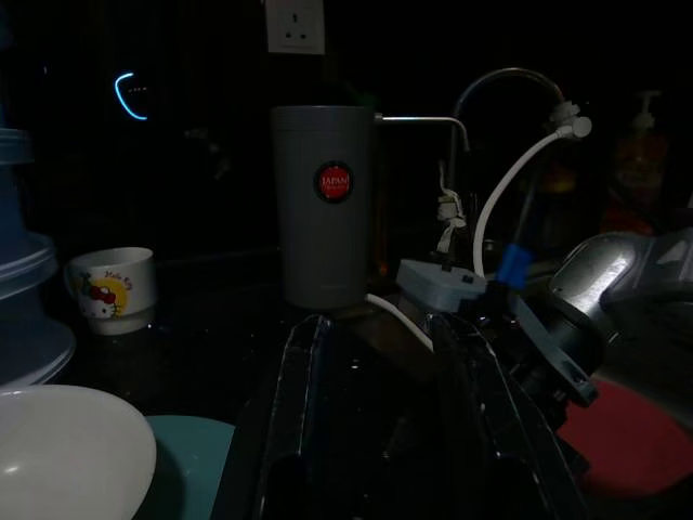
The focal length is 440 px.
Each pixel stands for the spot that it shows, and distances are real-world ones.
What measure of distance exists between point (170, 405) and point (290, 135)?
0.309 meters

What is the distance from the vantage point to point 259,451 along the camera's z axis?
0.067 m

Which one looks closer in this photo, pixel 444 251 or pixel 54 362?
pixel 54 362

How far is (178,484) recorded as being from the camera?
278mm

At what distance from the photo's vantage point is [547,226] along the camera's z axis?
806 millimetres

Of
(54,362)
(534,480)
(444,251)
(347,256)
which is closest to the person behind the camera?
(534,480)

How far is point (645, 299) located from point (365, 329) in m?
0.334

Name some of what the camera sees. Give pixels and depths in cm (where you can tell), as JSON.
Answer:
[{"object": "small cartoon cup", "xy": [109, 290], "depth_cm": 46.8}, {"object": "grey canister", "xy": [322, 218], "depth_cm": 52.4}, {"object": "faucet", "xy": [514, 72]}]

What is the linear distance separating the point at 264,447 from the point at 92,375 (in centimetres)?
41.9

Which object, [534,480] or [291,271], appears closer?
[534,480]

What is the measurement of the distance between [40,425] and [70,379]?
0.470 ft

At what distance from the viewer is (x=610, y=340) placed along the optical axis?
0.851ft

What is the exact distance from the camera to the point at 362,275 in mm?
575

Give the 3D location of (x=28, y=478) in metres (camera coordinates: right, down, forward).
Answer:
(-0.188, 0.131, 0.259)

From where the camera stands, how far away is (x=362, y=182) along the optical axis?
53.2cm

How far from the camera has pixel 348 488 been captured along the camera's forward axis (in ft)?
0.920

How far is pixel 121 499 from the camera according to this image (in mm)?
238

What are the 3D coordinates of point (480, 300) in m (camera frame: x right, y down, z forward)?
(0.082, 0.028, 0.274)
